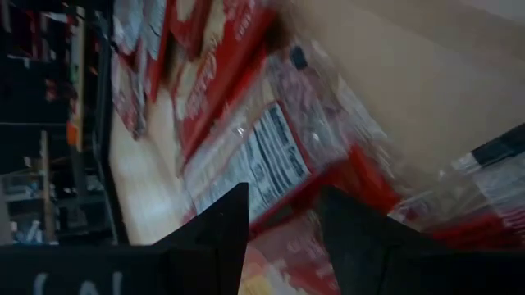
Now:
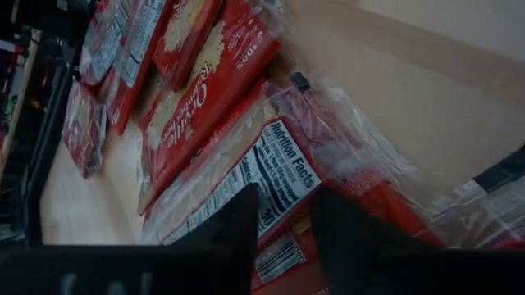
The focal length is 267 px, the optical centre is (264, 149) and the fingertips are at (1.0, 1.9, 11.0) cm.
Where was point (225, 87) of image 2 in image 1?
[230, 60]
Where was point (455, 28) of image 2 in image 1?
out of view
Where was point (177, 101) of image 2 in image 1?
[195, 72]
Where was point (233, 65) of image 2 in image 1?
[234, 36]
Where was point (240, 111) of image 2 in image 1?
[245, 85]
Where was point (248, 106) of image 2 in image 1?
[250, 83]
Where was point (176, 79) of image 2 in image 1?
[191, 49]
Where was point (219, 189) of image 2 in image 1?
[231, 163]
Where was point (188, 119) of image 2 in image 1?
[204, 91]
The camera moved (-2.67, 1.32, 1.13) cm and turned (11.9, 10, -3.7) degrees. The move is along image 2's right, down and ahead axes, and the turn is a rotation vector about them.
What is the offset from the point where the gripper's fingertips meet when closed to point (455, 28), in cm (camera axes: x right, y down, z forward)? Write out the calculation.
Same point in image 1: out of view, so can't triangulate
Depth by eye ≈ 10.5 cm
Right of the camera ≈ 7.7 cm
Down from the camera ≈ -4.9 cm
Offset = (right, down, depth) - fingertips = (7.7, -4.9, 10.5) - (1.0, 1.9, 11.0) = (6.7, -6.8, -0.5) cm
If I closed now, would that point be between the fingertips? no
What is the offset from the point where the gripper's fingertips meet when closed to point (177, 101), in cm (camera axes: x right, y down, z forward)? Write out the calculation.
Same point in image 1: (195, 72)
Lens distortion: small
With the camera's turn undone = (195, 72) rotated by (-11.9, -10, 3.7) degrees = (150, 121)
Disparity in x = 150 - 177 = -27 px
Pixels from centre = 150 - 264 = -114 px
Depth = (focal length × move right - pixels from centre × move ahead) / disparity = (267 × (-2.67) - (-114) × 1.13) / (-27) = (-712.89 - (-128.82)) / (-27) = -584.07 / (-27) = 21.6 cm
Right of the camera = (x - centre x) × depth / focal length = (177 - 264) × 21.6 / 267 = -7.0 cm
Down from the camera = (y - centre y) × depth / focal length = (101 - 149) × 21.6 / 267 = -3.9 cm
Offset = (right, down, depth) - fingertips = (-7.0, -3.9, 21.6) - (1.0, 1.9, 11.0) = (-8.0, -5.8, 10.6) cm
If I closed now, would that point be between the fingertips? no
